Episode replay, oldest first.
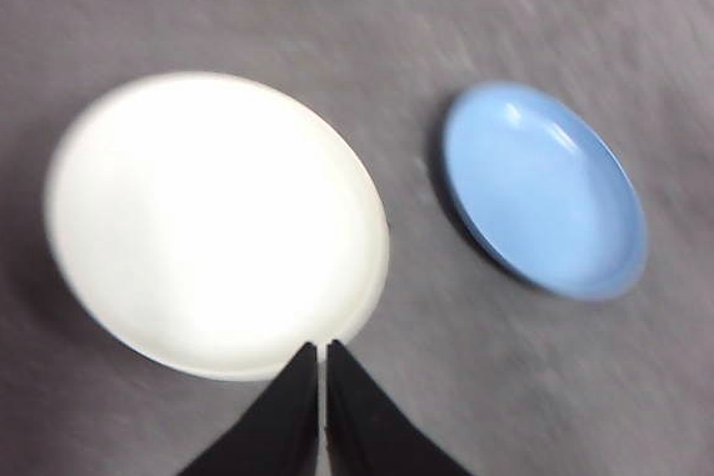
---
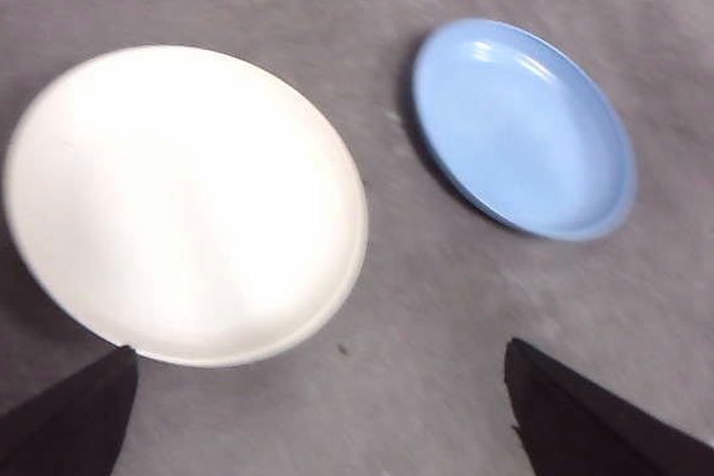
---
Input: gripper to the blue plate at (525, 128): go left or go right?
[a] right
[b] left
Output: a
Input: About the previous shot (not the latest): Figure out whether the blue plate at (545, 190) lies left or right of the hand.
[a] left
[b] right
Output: b
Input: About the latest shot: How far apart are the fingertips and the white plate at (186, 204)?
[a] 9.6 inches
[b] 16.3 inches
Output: a
